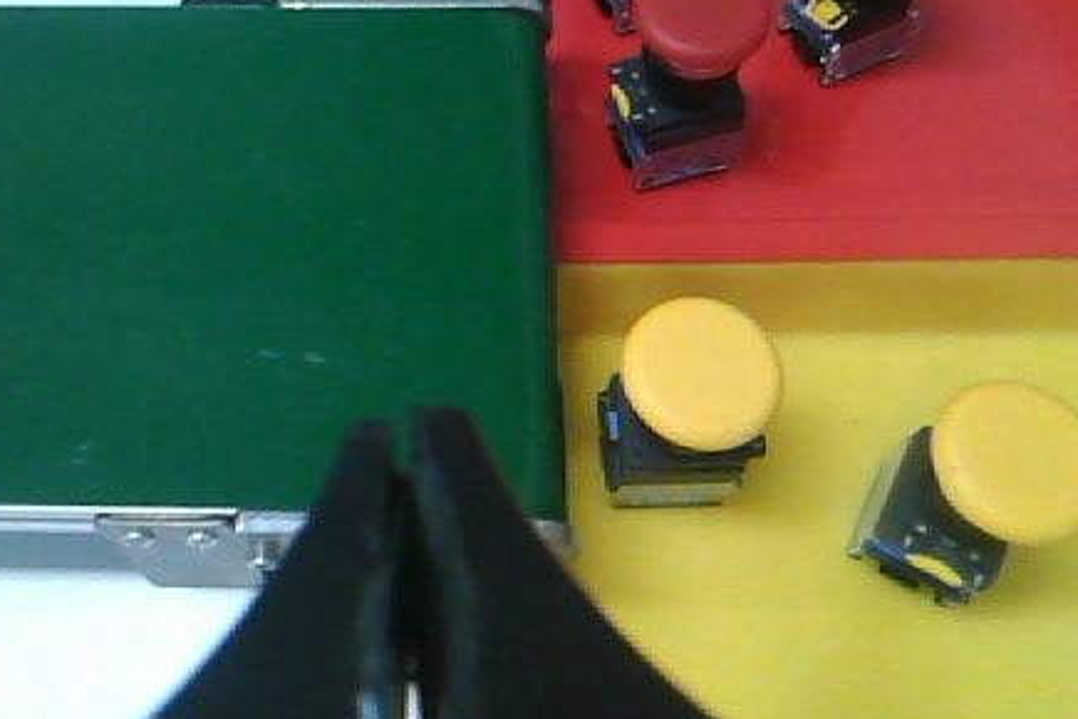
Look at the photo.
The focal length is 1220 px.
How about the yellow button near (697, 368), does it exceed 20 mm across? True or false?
true
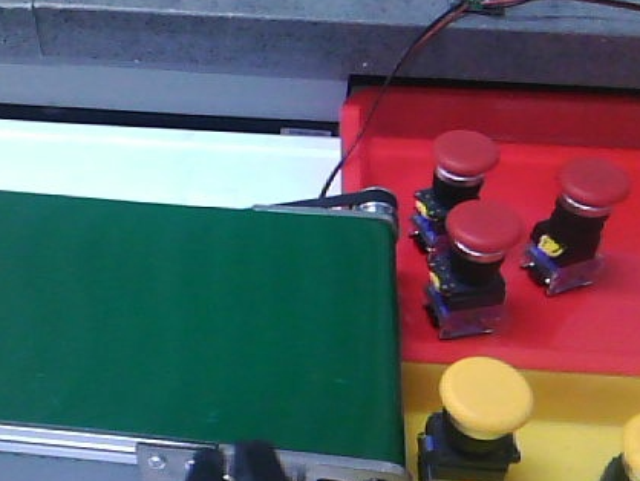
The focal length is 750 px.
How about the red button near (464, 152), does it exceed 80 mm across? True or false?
false
